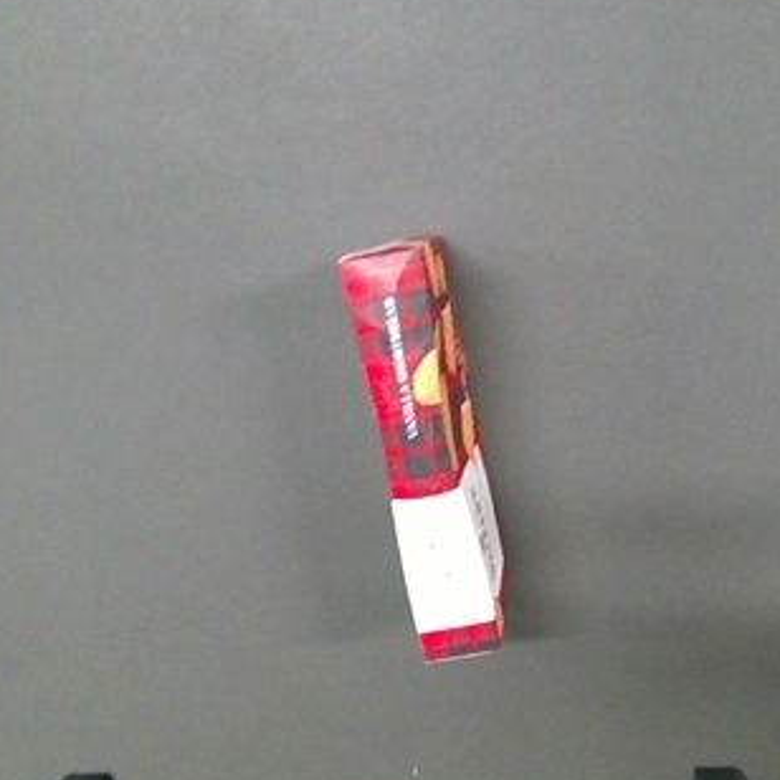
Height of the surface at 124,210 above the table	0.0 cm.
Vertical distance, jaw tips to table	42.6 cm.
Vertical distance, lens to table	57.1 cm.
